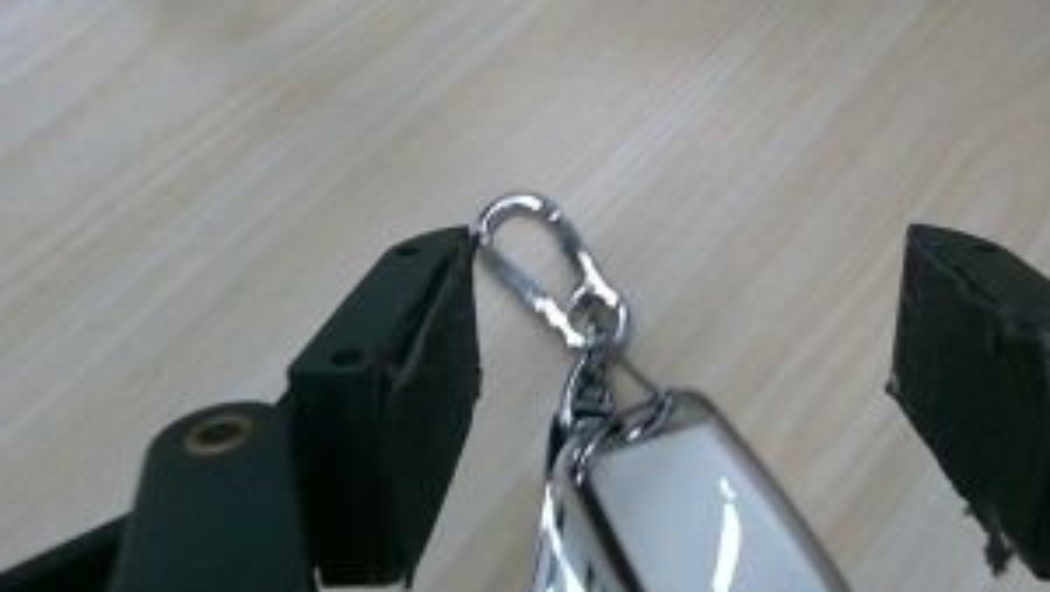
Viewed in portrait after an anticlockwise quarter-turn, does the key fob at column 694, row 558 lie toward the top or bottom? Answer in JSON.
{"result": "top"}
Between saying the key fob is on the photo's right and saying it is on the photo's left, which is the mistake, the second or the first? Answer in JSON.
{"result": "the second"}
